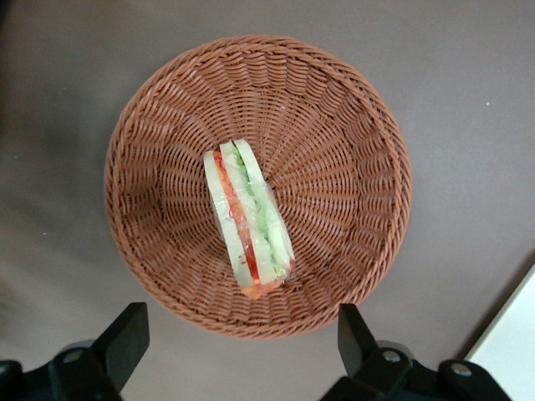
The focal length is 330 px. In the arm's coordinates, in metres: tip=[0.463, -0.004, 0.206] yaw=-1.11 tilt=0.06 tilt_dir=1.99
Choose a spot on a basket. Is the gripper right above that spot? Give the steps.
Basket: pixel (352, 166)
Where the gripper would land: (259, 254)
Offset right in the image ≈ 0.090 m
Offset up in the image ≈ 0.062 m
Image right, in the arm's axes = (cos(yaw), sin(yaw)) = (cos(-1.11), sin(-1.11)) = (0.445, -0.896)
Image up, in the arm's axes = (-sin(yaw), cos(yaw)) = (0.896, 0.445)
Move = offset right * image right + offset up * image up = 0.090 * (0.445, -0.896) + 0.062 * (0.896, 0.445) = (0.096, -0.053) m
Target = tip + move = (0.463, -0.004) + (0.096, -0.053) = (0.559, -0.057) m
Length of the move = sqrt(0.096^2 + (-0.053)^2) = 0.110 m
Lined up (within 0.02 m)? 0.110 >= 0.02, so no
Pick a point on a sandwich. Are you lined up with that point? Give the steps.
Sandwich: pixel (248, 218)
Where the gripper would land: (259, 254)
Offset right in the image ≈ -0.011 m
Offset up in the image ≈ 0.023 m
Image right, in the arm's axes = (cos(yaw), sin(yaw)) = (cos(-1.11), sin(-1.11)) = (0.445, -0.896)
Image up, in the arm's axes = (-sin(yaw), cos(yaw)) = (0.896, 0.445)
Move = offset right * image right + offset up * image up = -0.011 * (0.445, -0.896) + 0.023 * (0.896, 0.445) = (0.016, 0.020) m
Target = tip + move = (0.463, -0.004) + (0.016, 0.020) = (0.479, 0.016) m
Length of the move = sqrt(0.016^2 + 0.020^2) = 0.026 m
Lined up (within 0.02 m)? 0.026 >= 0.02, so no
